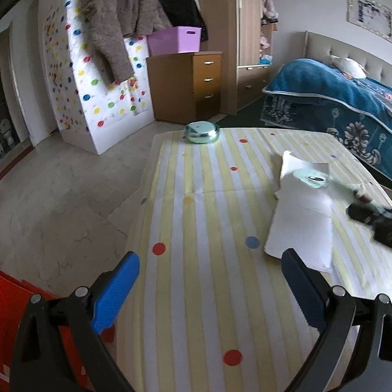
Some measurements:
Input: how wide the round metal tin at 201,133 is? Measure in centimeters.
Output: 7 centimeters, roughly.
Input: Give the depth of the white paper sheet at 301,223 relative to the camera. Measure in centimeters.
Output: About 20 centimeters from the camera.
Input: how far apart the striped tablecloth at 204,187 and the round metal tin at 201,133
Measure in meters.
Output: approx 0.13 meters
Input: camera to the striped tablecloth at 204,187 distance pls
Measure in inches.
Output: It's 10 inches away.
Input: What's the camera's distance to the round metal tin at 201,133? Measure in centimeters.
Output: It's 32 centimeters away.
